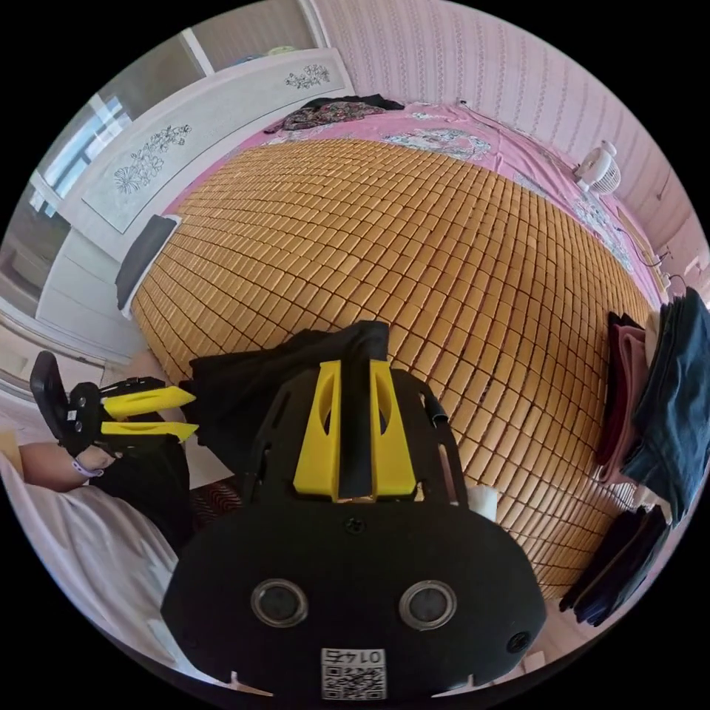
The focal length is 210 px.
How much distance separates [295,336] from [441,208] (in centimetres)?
32.7

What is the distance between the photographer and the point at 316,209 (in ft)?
1.049

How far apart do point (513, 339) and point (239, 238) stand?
1.598 ft

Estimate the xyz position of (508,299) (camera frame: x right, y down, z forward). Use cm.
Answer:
(20.8, -8.5, 23.1)

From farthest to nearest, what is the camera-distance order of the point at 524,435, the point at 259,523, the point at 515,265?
the point at 515,265
the point at 524,435
the point at 259,523

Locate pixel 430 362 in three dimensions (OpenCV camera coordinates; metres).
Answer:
(0.084, 0.000, 0.225)

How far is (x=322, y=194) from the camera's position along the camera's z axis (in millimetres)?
329

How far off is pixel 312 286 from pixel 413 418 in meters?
0.243

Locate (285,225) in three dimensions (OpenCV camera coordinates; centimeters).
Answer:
(-12.9, -24.8, 31.8)

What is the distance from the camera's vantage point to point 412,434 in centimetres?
7.4

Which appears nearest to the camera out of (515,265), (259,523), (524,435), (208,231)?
(259,523)

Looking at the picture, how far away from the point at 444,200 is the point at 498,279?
0.612 ft

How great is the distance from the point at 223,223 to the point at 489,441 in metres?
0.630

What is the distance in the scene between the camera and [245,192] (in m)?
0.385

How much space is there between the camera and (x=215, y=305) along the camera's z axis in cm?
29.1

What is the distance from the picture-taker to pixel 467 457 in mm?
193

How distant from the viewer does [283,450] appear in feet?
0.223

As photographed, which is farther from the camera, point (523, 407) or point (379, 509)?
point (523, 407)

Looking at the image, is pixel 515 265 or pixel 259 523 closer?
pixel 259 523

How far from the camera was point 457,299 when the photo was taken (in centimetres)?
24.2

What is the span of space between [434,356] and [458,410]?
6.6 centimetres

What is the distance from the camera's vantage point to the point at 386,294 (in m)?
0.255

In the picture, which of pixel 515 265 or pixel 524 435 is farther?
pixel 515 265
